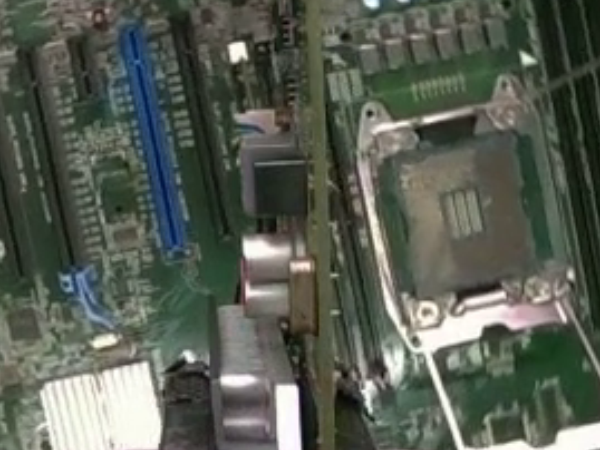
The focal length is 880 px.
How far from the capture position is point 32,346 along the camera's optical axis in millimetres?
346

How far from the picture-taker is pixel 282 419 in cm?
12.0

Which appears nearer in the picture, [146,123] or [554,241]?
[146,123]

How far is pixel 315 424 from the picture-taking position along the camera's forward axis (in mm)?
128

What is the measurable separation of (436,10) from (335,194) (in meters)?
0.08

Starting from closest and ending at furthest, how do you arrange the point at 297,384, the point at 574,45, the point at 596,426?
the point at 297,384 → the point at 596,426 → the point at 574,45

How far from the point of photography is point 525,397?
0.37m

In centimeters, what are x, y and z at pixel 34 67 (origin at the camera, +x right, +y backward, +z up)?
(-10.3, -32.8, 6.1)

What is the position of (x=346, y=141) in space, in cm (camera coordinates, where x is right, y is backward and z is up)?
(1.8, -35.0, 3.4)

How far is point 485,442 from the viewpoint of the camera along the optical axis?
1.223 ft

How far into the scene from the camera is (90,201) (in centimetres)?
34.2

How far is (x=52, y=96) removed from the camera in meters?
0.34

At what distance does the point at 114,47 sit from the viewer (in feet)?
1.10

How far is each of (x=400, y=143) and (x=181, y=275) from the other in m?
0.10

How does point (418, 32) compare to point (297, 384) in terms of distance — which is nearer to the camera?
point (297, 384)

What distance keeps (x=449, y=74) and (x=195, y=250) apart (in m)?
0.12

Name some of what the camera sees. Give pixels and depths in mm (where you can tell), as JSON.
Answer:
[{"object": "empty CPU socket", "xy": [462, 212], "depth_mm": 359}, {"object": "gpu", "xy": [308, 259]}]

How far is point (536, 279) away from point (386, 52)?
10.8 cm
